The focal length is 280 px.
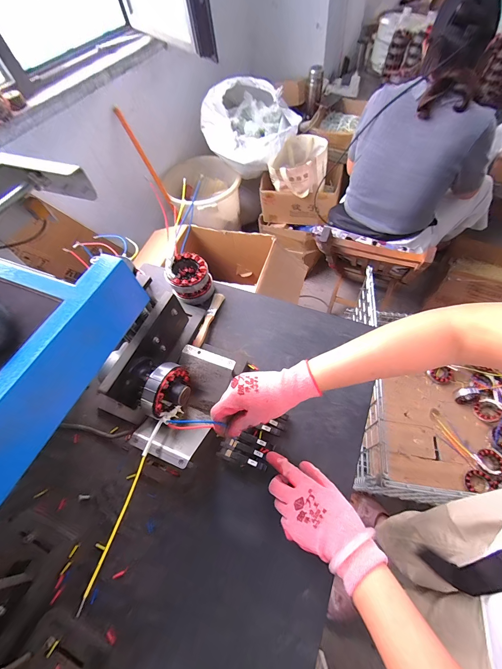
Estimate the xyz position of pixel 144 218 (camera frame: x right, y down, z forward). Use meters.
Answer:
(-0.528, -0.589, 1.405)

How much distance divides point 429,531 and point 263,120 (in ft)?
5.205

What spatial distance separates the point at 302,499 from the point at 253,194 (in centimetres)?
174.8

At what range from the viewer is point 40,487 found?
475 millimetres

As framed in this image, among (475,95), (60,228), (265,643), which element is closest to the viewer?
(265,643)

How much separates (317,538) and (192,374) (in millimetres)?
298

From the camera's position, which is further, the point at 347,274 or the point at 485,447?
the point at 347,274

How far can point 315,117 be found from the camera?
123.6cm

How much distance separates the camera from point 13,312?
0.176 meters

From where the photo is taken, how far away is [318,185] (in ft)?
4.092

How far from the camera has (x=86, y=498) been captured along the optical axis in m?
0.458

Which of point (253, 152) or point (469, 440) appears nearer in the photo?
point (469, 440)

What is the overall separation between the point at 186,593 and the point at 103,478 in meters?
0.210

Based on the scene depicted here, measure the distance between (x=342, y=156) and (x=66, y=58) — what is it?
114.6 cm

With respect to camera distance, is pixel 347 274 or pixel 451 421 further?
pixel 347 274

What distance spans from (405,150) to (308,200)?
1.670ft

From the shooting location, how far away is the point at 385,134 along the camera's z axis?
0.802 metres

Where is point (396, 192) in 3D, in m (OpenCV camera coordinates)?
(0.474, -0.464, 0.874)

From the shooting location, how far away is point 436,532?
1.842 ft

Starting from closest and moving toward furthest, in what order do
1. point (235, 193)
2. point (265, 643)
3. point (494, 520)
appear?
1. point (265, 643)
2. point (494, 520)
3. point (235, 193)

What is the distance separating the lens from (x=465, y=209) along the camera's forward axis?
3.287 ft

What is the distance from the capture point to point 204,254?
4.291 ft

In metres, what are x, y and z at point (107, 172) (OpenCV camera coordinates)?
(-0.613, -0.700, 1.209)
